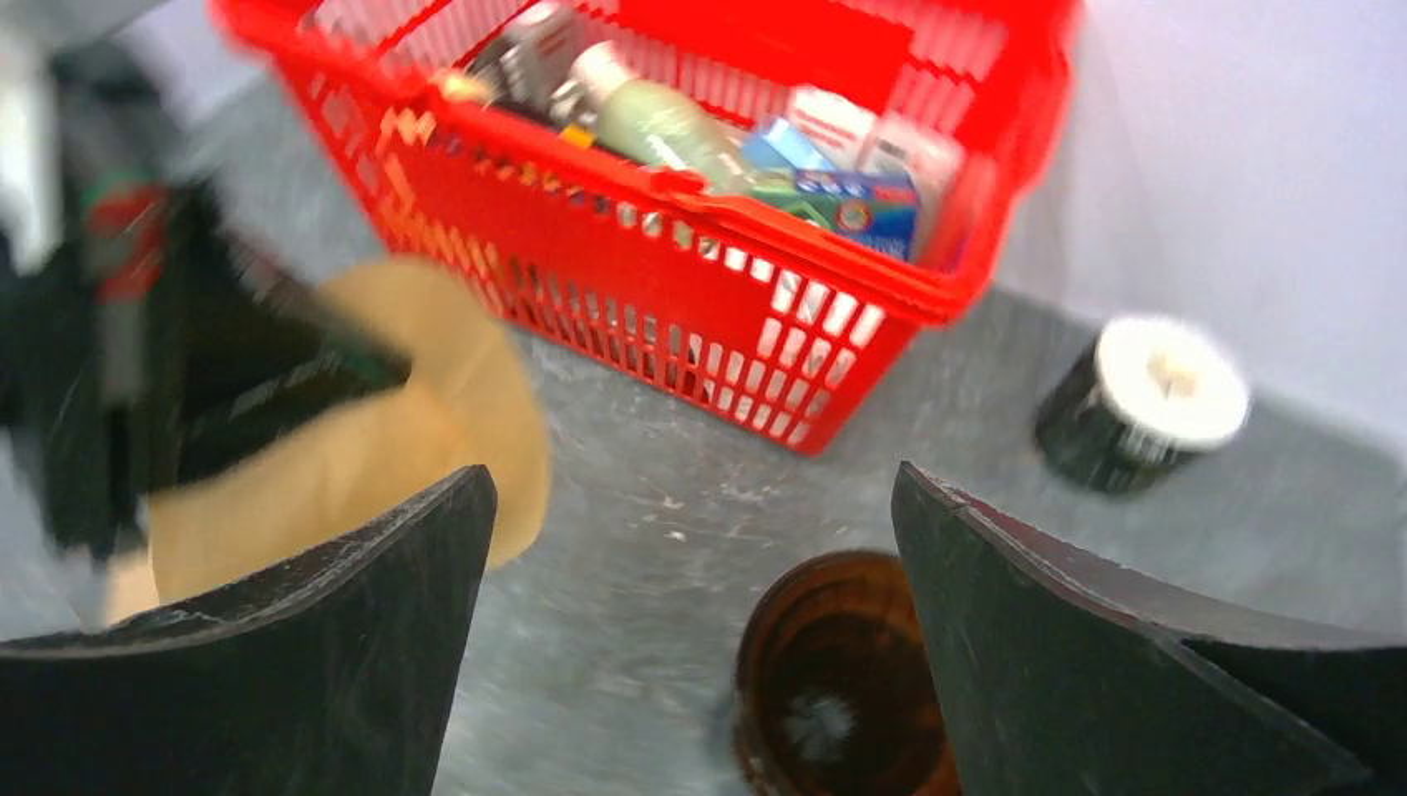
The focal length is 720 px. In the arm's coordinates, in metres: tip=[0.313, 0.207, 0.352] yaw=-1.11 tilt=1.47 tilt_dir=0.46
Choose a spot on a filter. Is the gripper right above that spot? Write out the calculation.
Filter: pixel (1145, 407)
Spot straight below the gripper: (649, 739)
Offset right in the picture ≈ 0.313 m
Offset up in the picture ≈ 0.184 m
Picture right, in the arm's axes = (cos(yaw), sin(yaw)) = (cos(-1.11), sin(-1.11)) = (0.445, -0.896)
Picture up, in the arm's axes = (-sin(yaw), cos(yaw)) = (0.896, 0.445)
Move = offset right × picture right + offset up × picture up = 0.313 × (0.445, -0.896) + 0.184 × (0.896, 0.445) = (0.304, -0.199) m
Goal = tip + move = (0.313, 0.207) + (0.304, -0.199) = (0.617, 0.008) m
Length of the move = √(0.304² + (-0.199)²) = 0.363 m
Lined up (within 0.02 m)? 0.363 ≥ 0.02, so no
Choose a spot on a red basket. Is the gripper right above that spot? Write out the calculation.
Red basket: pixel (681, 282)
Spot straight below the gripper: (649, 739)
Offset right in the picture ≈ 0.006 m
Offset up in the picture ≈ 0.219 m
Picture right, in the arm's axes = (cos(yaw), sin(yaw)) = (cos(-1.11), sin(-1.11)) = (0.445, -0.896)
Picture up, in the arm's axes = (-sin(yaw), cos(yaw)) = (0.896, 0.445)
Move = offset right × picture right + offset up × picture up = 0.006 × (0.445, -0.896) + 0.219 × (0.896, 0.445) = (0.199, 0.092) m
Goal = tip + move = (0.313, 0.207) + (0.199, 0.092) = (0.512, 0.299) m
Length of the move = √(0.199² + 0.092²) = 0.219 m
Lined up (within 0.02 m)? 0.219 ≥ 0.02, so no
